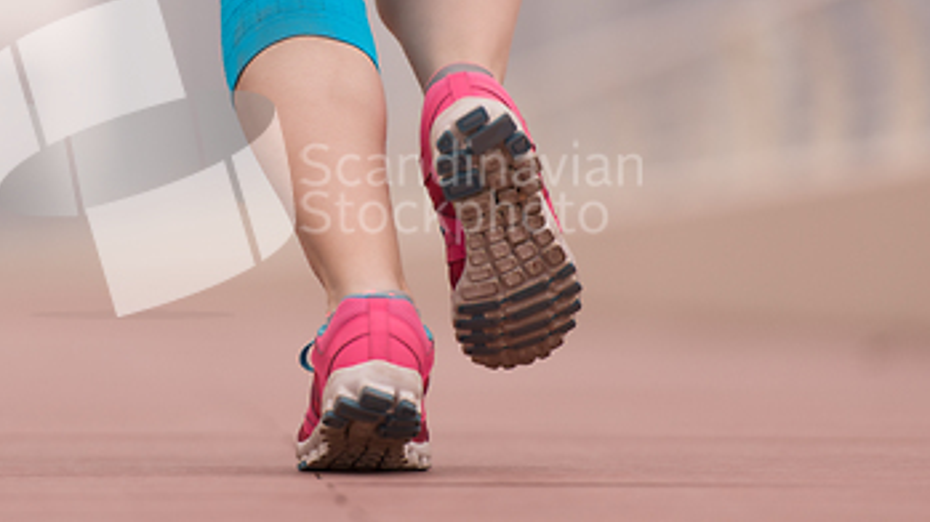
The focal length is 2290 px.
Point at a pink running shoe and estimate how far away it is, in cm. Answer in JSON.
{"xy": [496, 225], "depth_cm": 158.2}
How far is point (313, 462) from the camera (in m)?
1.594
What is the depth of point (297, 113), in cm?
161.1
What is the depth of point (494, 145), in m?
1.578
